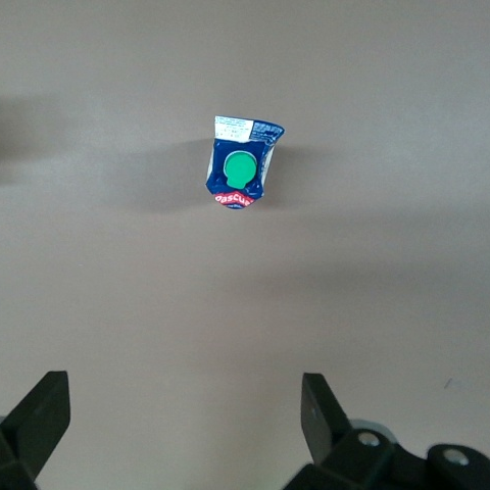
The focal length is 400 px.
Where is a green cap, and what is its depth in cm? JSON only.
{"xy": [240, 167], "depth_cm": 39.2}
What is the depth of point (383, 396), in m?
0.64
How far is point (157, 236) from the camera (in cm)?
59.4
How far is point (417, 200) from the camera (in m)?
0.58
